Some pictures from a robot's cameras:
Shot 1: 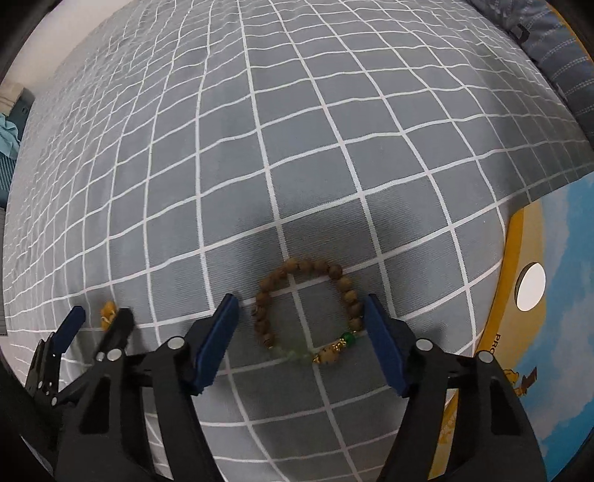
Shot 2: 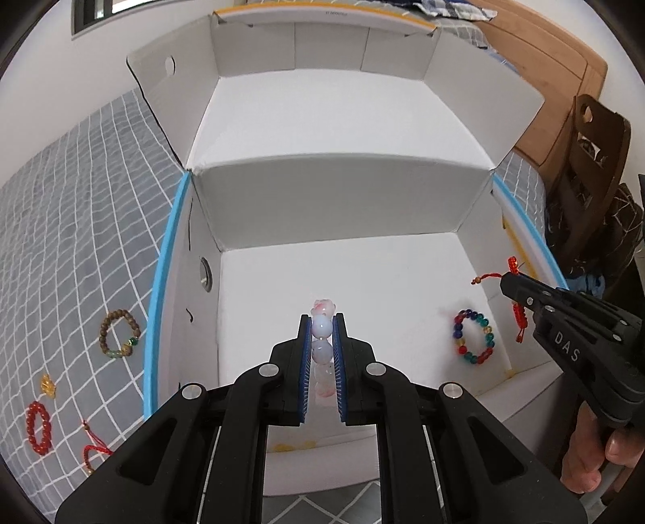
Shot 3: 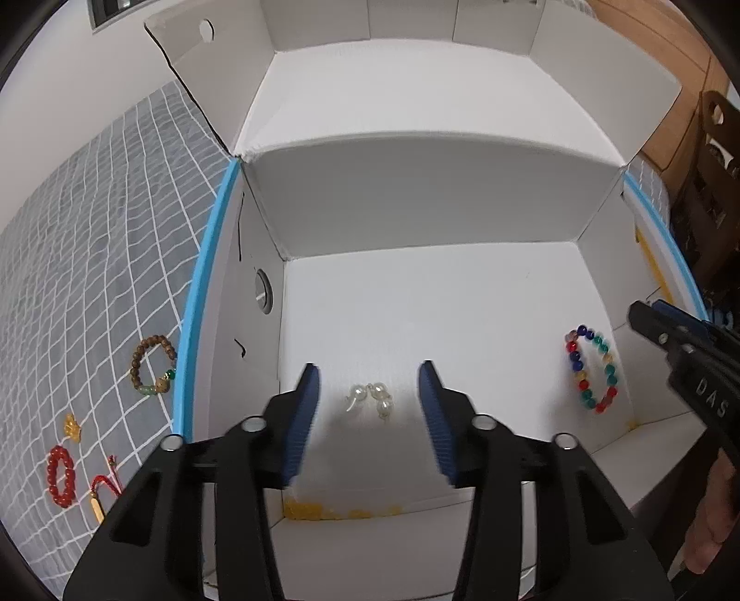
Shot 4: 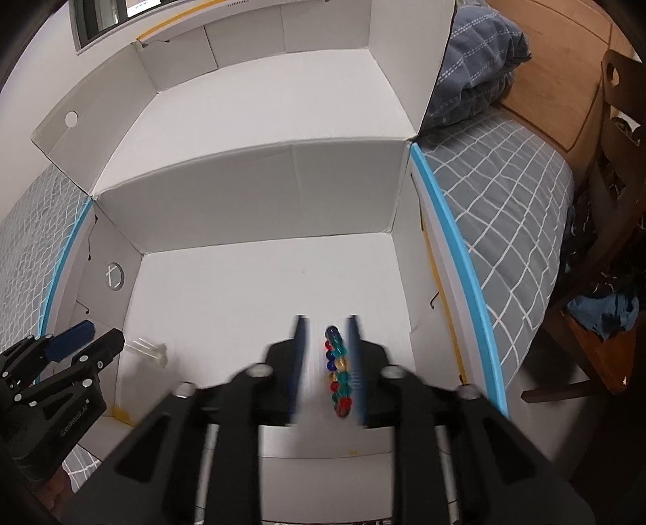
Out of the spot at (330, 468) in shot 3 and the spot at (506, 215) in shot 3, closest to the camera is the spot at (330, 468) in shot 3.
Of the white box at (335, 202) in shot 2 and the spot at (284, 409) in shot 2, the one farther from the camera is the white box at (335, 202) in shot 2.
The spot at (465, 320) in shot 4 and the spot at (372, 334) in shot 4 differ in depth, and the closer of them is the spot at (465, 320) in shot 4.
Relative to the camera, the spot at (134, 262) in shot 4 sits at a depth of 10 inches.
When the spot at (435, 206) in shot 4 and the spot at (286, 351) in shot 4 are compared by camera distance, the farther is the spot at (435, 206) in shot 4.
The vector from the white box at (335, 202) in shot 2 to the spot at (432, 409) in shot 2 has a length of 8 inches.
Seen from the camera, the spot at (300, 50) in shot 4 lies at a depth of 10 inches.
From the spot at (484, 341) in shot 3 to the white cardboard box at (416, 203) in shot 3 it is 5 inches.
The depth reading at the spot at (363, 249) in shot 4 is 10 inches.
